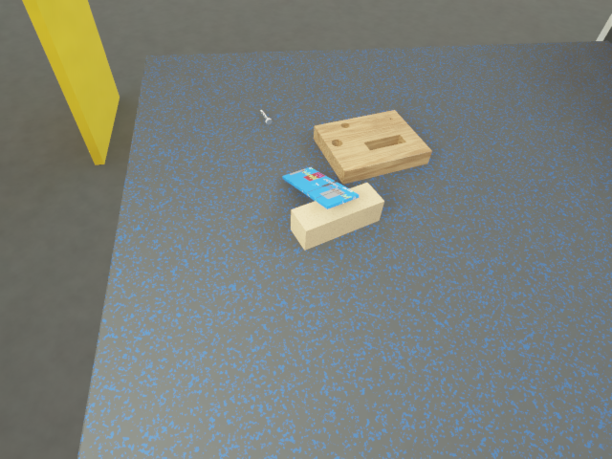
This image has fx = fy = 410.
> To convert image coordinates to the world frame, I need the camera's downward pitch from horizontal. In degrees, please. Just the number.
49
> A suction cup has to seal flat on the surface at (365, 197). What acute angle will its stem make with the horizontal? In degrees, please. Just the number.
90
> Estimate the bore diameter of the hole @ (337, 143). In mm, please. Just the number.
16
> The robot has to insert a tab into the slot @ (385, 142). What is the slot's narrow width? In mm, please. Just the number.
19
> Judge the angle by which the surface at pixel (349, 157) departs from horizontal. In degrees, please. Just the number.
0
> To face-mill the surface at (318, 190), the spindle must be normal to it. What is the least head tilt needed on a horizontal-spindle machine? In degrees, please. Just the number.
68
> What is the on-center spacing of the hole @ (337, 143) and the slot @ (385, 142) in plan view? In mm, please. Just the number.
69
